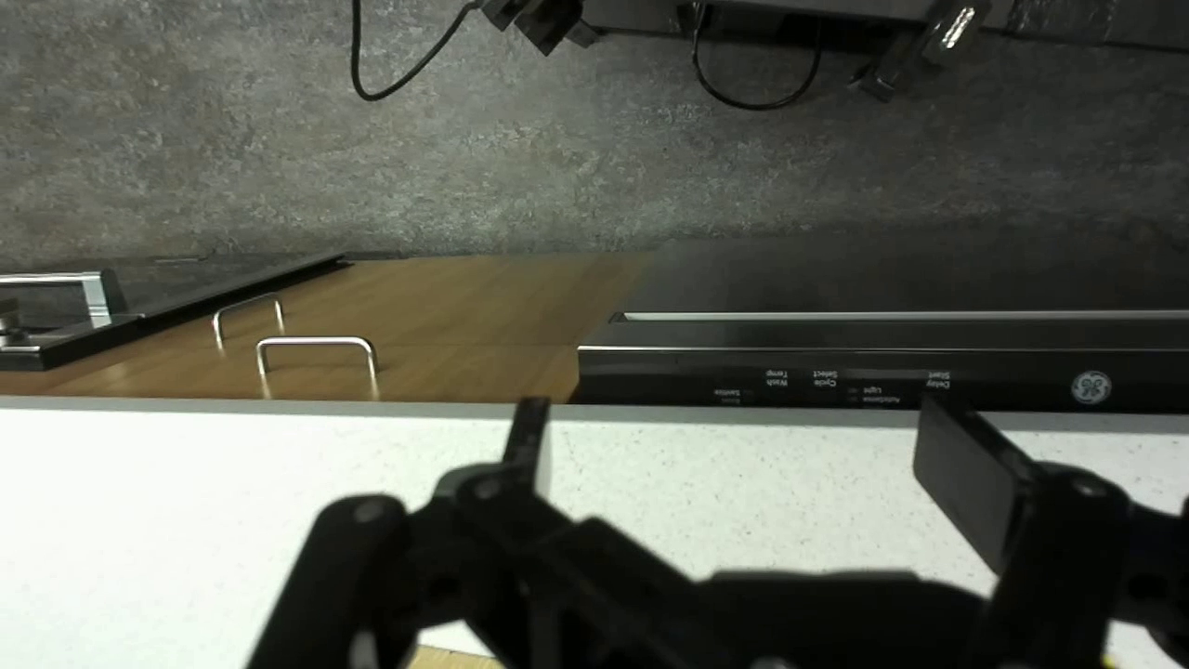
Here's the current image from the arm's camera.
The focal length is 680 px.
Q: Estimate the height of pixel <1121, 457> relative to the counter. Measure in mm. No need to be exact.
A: 0 mm
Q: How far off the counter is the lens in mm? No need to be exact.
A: 380 mm
